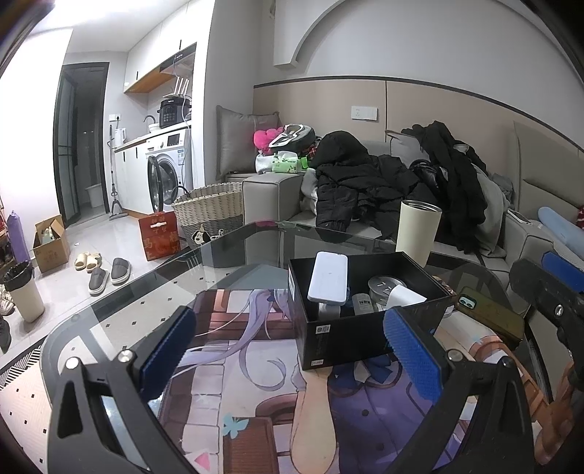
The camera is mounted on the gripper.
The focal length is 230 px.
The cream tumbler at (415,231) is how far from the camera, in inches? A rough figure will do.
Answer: Maybe 14 inches.
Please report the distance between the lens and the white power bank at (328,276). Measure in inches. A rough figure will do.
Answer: Approximately 10 inches.
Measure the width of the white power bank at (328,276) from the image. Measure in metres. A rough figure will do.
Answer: I'd say 0.04 metres.
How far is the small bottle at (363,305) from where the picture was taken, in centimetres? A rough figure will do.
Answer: About 27 centimetres from the camera.
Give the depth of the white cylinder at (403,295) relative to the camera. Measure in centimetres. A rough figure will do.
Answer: Looks like 23 centimetres.
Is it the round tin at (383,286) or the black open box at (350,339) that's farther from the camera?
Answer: The farther one is the round tin.
